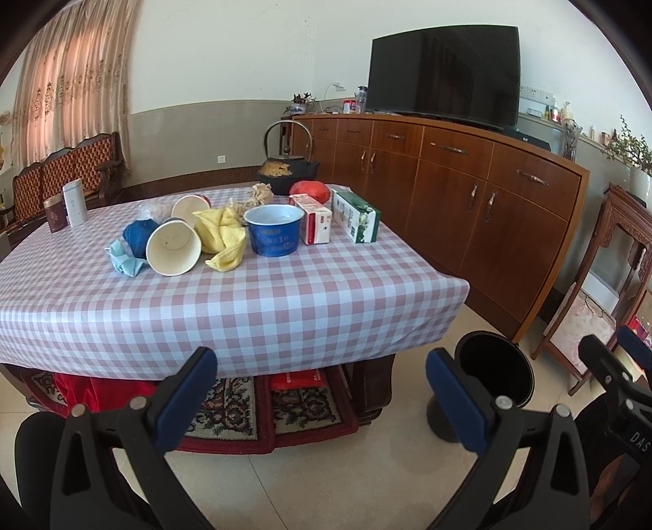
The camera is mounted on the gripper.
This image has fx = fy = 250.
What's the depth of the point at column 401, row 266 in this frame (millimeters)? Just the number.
329
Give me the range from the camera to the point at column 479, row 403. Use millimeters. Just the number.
62
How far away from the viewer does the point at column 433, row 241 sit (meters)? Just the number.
1.097
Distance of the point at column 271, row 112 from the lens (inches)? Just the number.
90.2
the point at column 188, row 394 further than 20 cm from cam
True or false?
false
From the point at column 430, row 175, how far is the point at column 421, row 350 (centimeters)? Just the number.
78.1
